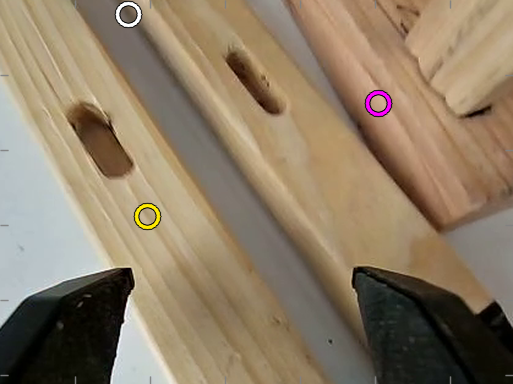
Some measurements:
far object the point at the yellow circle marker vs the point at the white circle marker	The point at the white circle marker.
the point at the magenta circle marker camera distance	142 millimeters.
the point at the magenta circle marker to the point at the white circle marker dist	111 millimeters.
